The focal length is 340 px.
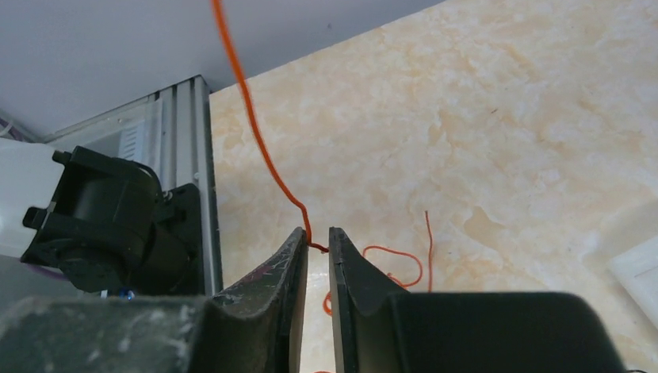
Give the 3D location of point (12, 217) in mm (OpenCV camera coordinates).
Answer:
(-192, 19, 205)

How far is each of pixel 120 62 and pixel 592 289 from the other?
23.50 inches

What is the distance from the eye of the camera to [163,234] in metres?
0.312

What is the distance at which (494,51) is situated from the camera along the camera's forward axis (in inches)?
15.80

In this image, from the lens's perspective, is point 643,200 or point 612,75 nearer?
point 643,200

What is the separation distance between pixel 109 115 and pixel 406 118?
1.484 ft

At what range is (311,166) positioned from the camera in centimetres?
38.1

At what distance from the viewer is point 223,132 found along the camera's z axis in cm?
44.6

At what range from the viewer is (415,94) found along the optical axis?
39.7 cm

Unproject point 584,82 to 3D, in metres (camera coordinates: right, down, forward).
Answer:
(0.262, -0.107, 0.347)

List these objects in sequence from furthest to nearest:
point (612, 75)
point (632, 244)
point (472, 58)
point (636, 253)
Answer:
point (472, 58) → point (612, 75) → point (632, 244) → point (636, 253)

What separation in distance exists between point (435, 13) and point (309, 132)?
24.8cm

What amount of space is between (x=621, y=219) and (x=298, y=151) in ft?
0.996

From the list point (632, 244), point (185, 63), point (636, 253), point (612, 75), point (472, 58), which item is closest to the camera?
point (636, 253)

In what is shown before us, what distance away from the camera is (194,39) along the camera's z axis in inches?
18.94

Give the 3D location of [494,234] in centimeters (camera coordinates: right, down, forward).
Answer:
(14.0, 4.1, 29.0)

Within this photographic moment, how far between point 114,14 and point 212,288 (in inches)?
14.53

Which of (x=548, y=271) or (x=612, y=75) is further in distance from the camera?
(x=612, y=75)

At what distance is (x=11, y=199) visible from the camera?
207 mm

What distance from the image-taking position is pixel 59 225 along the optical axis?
0.704ft

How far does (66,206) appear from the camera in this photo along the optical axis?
227 millimetres

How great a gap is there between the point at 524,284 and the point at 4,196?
14.21 inches

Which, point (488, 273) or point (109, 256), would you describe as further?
point (488, 273)
